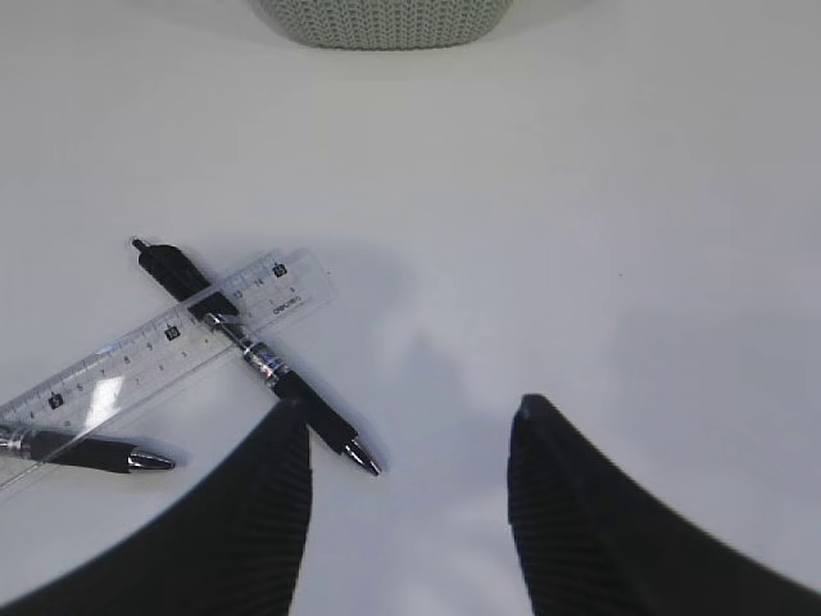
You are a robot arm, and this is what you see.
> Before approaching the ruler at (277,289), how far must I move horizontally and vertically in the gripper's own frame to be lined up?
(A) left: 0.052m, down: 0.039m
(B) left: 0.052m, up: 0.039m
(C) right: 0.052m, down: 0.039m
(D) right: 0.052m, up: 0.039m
(A) left: 0.052m, down: 0.039m
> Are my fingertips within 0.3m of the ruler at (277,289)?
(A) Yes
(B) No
(A) Yes
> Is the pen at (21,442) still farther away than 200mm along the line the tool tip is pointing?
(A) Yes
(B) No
(B) No
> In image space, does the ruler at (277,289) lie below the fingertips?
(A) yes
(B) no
(B) no
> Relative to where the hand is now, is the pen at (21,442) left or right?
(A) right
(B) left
(B) left
